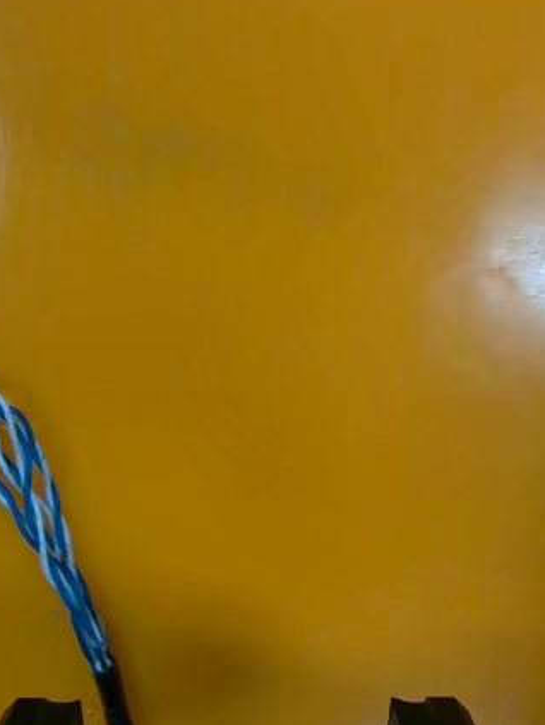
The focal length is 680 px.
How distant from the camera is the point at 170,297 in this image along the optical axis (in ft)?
0.403

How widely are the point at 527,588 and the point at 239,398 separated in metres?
0.070

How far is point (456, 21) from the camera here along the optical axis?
122 mm

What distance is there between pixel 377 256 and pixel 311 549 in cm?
5.7

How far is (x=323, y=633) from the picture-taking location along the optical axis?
13.3 centimetres

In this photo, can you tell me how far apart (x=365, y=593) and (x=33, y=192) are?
0.098 metres

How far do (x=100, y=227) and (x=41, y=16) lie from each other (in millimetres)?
37

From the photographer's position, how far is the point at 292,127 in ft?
0.399

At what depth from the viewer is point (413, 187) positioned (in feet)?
0.409

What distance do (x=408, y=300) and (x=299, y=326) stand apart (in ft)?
0.068

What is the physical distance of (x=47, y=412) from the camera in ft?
0.402

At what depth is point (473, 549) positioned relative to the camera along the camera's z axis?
133mm

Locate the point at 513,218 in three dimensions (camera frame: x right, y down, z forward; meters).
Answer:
(0.044, -0.026, 0.127)

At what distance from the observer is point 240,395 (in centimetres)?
12.6

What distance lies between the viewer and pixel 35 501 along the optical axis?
0.121 m

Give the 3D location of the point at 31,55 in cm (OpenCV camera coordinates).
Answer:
(-4.2, -5.3, 11.7)

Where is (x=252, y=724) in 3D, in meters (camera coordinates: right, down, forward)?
(-0.004, 0.074, 0.134)
